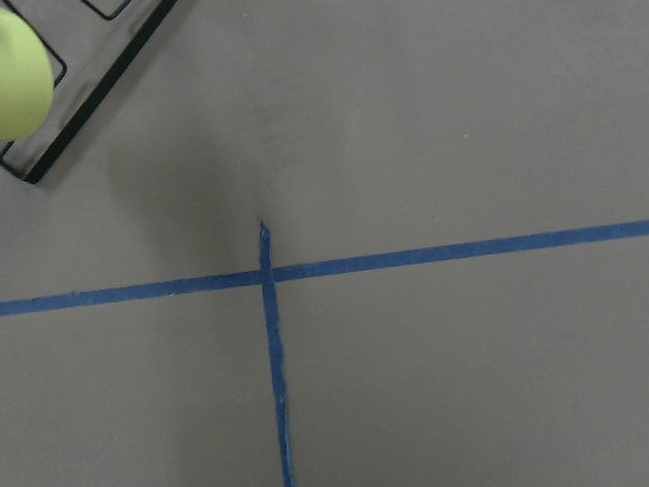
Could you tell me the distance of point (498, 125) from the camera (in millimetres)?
376

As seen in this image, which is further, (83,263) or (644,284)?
(83,263)

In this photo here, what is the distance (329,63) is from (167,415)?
10.59 inches

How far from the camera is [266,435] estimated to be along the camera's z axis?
0.37 metres

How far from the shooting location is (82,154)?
40.2 cm

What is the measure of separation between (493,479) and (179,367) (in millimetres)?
221

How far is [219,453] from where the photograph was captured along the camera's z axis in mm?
372

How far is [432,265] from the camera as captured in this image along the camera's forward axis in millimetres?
371

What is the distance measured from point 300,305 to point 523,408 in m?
0.16

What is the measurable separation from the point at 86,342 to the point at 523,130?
33.5cm

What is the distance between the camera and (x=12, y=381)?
1.280 feet

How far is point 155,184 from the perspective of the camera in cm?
39.5

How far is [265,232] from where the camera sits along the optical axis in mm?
384

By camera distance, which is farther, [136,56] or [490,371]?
[136,56]

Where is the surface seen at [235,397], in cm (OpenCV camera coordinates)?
(-6.0, 10.4, 37.5)

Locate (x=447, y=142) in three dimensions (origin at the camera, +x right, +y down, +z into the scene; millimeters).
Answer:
(85, -70, 378)

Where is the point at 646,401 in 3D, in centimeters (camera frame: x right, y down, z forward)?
(20.8, 10.2, 34.9)

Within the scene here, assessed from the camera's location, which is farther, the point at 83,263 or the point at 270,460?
the point at 83,263

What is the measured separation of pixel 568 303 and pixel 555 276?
0.02m

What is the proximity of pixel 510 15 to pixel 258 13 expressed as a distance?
180 millimetres

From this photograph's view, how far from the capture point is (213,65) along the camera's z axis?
0.40 meters
